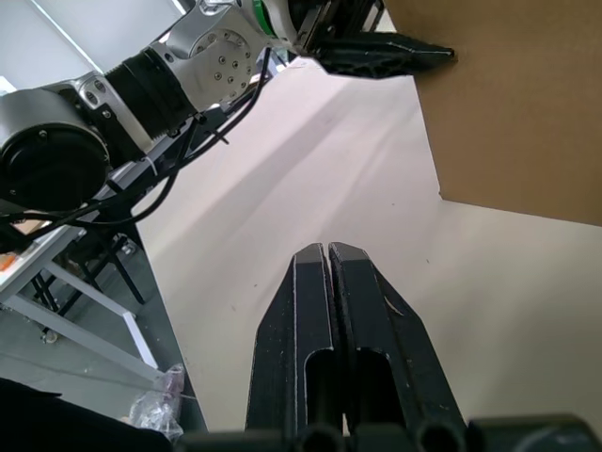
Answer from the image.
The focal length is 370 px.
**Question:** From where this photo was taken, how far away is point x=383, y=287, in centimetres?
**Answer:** I'd say 7.5 cm.

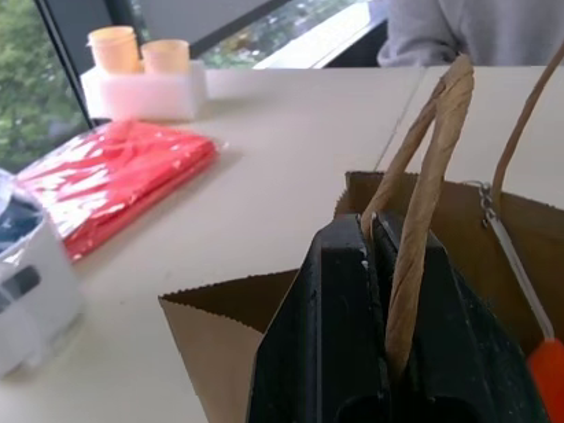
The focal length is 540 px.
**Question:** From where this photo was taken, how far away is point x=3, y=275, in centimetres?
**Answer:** I'd say 35.4 cm.

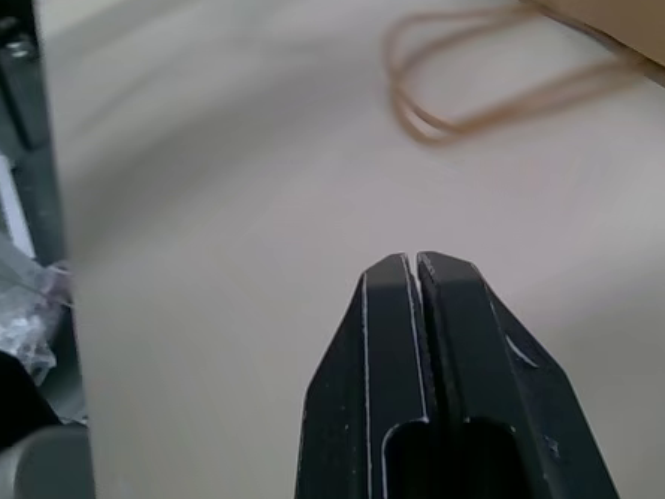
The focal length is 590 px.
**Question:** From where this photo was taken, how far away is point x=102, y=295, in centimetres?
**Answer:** I'd say 26.4 cm.

